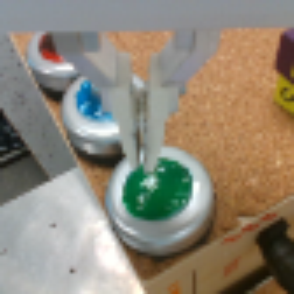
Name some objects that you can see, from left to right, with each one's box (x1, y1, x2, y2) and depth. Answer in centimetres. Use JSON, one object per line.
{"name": "metal plate", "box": [0, 168, 144, 294], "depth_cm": 71.4}
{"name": "black plastic part", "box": [0, 112, 28, 168], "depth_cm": 170.4}
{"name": "silver bowl with blue pushpins", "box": [63, 77, 122, 158], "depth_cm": 25.2}
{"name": "silver bowl with green pushpins", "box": [105, 147, 214, 256], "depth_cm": 21.4}
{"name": "black plastic part", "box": [256, 220, 294, 294], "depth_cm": 29.2}

